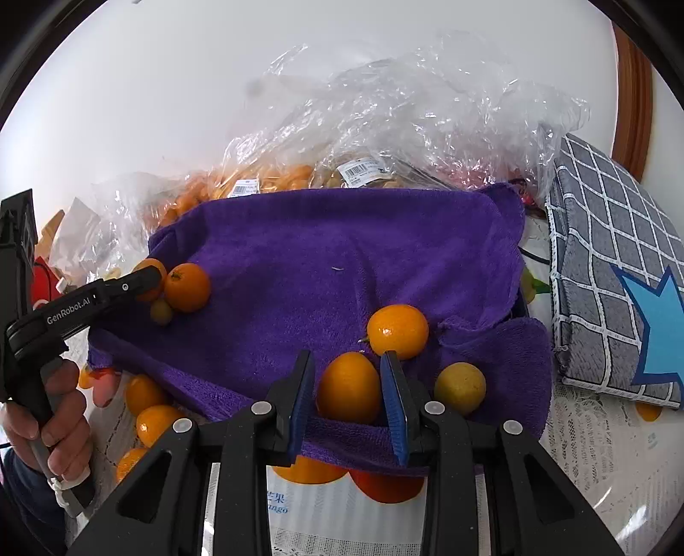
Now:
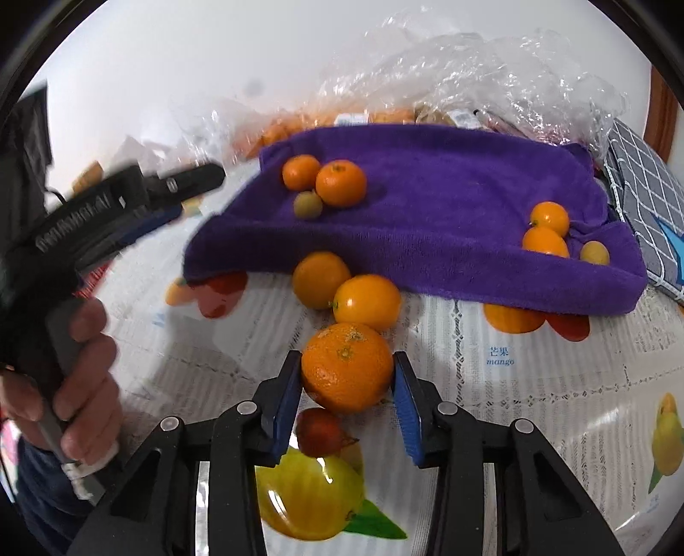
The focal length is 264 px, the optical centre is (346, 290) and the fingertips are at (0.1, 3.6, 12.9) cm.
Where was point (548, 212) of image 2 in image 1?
[392, 323]
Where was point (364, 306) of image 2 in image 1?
[151, 435]
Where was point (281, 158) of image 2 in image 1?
[161, 248]
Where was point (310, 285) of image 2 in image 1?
[132, 405]
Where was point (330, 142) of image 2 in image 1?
[214, 220]
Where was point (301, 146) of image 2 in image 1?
[187, 226]
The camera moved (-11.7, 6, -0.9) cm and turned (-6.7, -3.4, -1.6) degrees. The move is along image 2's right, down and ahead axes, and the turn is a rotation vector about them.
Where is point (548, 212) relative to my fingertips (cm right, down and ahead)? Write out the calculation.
Same point in image 1: (392, 323)
Lens distortion: too large to triangulate
Estimated depth ≈ 14.2 cm
Right of the camera ≈ 14.5 cm
Down from the camera ≈ -5.6 cm
From the fingertips = (right, down, depth) - fingertips = (14.5, -5.6, 14.2) - (0.1, 3.6, 12.9) = (14.4, -9.2, 1.3) cm
Between the fingers? no
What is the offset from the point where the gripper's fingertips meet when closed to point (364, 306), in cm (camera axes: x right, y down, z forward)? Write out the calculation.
Same point in image 1: (151, 435)
Lens distortion: too large to triangulate
Estimated depth ≈ 12.5 cm
Right of the camera = (x - centre x) × depth / focal length = (364 - 346) × 12.5 / 264 = 0.9 cm
Down from the camera = (y - centre y) × depth / focal length = (306 - 290) × 12.5 / 264 = 0.8 cm
From the fingertips = (right, down, depth) - fingertips = (0.9, 0.8, 12.5) - (0.1, 3.6, 12.9) = (0.8, -2.8, -0.4) cm
Between the fingers? no
